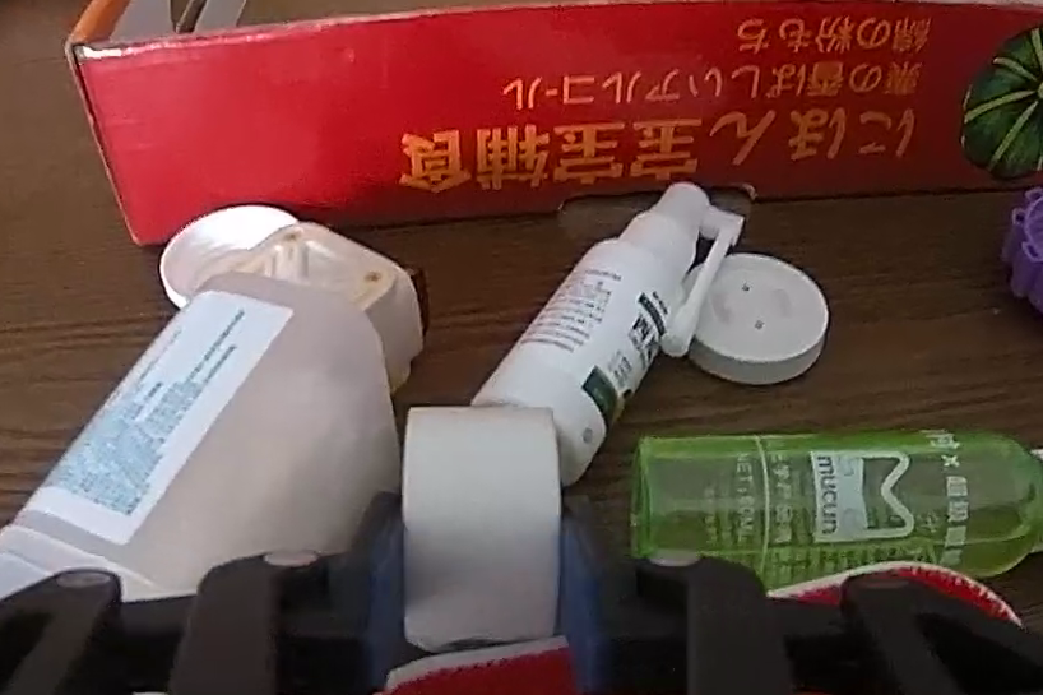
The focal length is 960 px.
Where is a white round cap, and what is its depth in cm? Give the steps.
Pixel: (755, 318)
Endpoints: (704, 300), (823, 348)
Size in pixels = sqrt((823 - 704)^2 + (348 - 300)^2) = 128 px
Actual size ≈ 3.3 cm
Depth = focal length * actual size / size in pixels = 960 * 3.3 / 128 = 24.8 cm
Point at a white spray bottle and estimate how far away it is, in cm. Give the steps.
Pixel: (596, 328)
Endpoints: (564, 280), (658, 356)
Size in pixels = sqrt((658 - 564)^2 + (356 - 280)^2) = 121 px
Actual size ≈ 2.8 cm
Depth = focal length * actual size / size in pixels = 960 * 2.8 / 121 = 22.2 cm
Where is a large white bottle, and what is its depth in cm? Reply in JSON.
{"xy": [213, 443], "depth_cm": 14.3}
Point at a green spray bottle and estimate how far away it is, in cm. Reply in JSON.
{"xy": [851, 494], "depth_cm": 16.9}
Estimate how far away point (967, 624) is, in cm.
8.2
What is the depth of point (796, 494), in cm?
17.0
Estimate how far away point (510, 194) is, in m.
0.277
